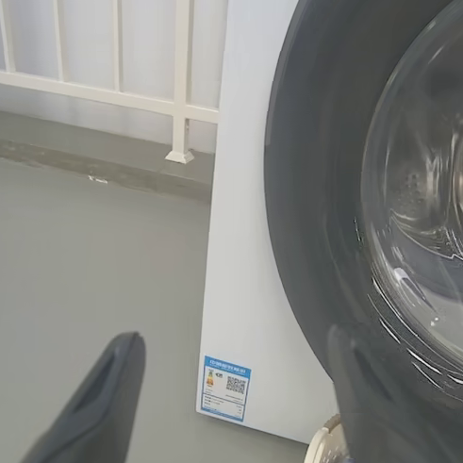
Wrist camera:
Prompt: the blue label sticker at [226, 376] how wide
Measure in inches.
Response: Just about 2.6in.

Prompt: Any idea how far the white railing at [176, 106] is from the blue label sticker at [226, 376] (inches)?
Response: Somewhere around 33.6in.

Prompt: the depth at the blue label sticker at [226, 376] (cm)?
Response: Estimated at 63.7cm.

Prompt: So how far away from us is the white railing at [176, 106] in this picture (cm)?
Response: 125.7cm, roughly.

